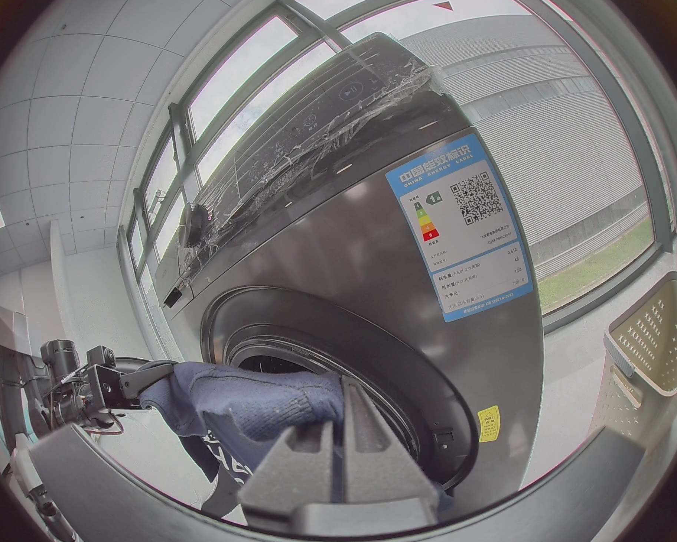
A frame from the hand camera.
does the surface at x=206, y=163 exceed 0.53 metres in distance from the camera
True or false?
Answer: True.
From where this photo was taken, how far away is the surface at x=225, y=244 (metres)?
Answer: 0.189 metres.
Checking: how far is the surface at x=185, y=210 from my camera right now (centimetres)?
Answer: 20.2 centimetres.
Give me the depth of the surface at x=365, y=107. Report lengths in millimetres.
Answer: 103 millimetres.
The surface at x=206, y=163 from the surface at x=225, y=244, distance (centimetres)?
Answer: 171.3 centimetres.
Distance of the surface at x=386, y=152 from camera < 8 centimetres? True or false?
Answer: False.
